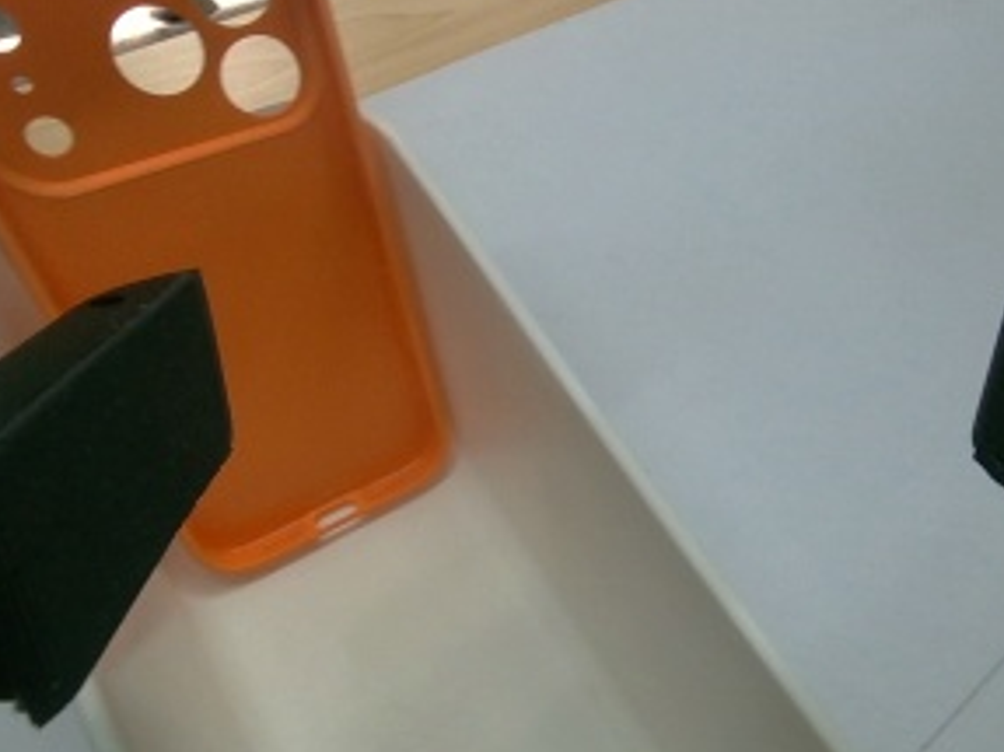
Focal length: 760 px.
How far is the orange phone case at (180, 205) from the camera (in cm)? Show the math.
Actual size ≈ 7.5 cm
Edges: (31, 290), (354, 108)
Size in pixels = √((354 − 31)² + (290 − 108)²) = 371 px
Distance = focal length × actual size ÷ size in pixels = 760 × 7.5 ÷ 371 = 15.4 cm
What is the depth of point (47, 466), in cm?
6.1
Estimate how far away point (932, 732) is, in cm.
21.2
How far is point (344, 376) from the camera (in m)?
0.200
